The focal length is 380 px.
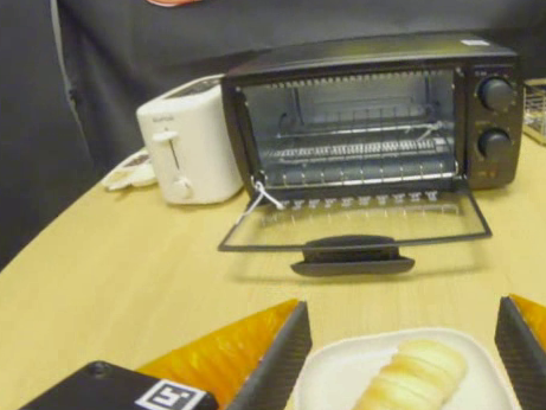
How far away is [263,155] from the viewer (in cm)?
47.6

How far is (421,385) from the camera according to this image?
193mm

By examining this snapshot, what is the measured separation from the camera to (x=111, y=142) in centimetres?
95.1

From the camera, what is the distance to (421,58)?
0.344 metres

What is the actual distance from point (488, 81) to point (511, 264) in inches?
8.64

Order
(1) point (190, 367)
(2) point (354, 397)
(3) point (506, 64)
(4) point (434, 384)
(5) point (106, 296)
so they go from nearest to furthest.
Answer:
(1) point (190, 367)
(4) point (434, 384)
(2) point (354, 397)
(3) point (506, 64)
(5) point (106, 296)

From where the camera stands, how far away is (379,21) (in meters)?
0.675

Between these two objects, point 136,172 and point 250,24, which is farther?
point 250,24

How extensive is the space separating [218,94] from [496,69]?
344 millimetres

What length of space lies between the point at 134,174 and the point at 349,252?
18.24 inches

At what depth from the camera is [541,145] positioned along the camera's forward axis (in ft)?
1.583

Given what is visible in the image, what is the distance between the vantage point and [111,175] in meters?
0.685

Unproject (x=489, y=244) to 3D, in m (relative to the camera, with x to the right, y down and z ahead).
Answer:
(0.209, 0.051, 0.332)

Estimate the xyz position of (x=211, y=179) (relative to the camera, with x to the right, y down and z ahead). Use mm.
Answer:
(-86, -37, 518)

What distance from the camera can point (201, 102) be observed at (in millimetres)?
465

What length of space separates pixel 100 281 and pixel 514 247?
0.472m

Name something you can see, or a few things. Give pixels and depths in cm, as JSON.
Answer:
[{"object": "white pop-up toaster", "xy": [187, 141], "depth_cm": 48.8}, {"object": "toaster oven", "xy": [374, 109], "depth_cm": 56.7}]

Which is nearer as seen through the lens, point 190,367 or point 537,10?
point 190,367
